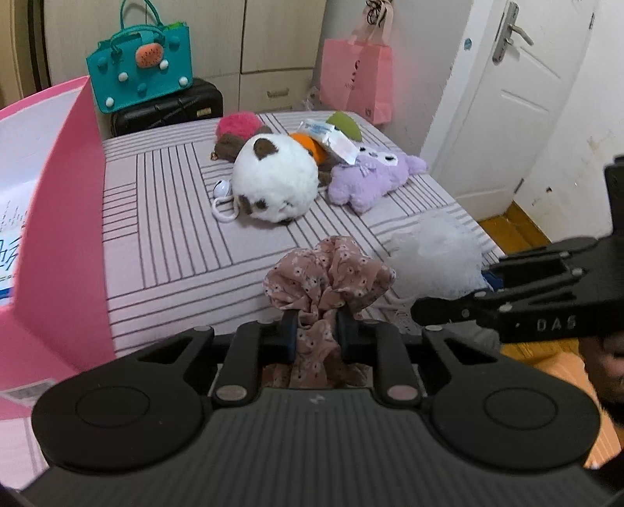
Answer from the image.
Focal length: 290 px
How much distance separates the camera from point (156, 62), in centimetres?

around 56.8 centimetres

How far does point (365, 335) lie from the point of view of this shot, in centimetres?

around 10.1 centimetres

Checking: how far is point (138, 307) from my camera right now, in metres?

around 0.171 metres

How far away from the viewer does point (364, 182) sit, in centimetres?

around 25.7 centimetres

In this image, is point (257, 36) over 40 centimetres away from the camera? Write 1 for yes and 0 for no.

1

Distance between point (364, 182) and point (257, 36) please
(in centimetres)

around 94.6 centimetres

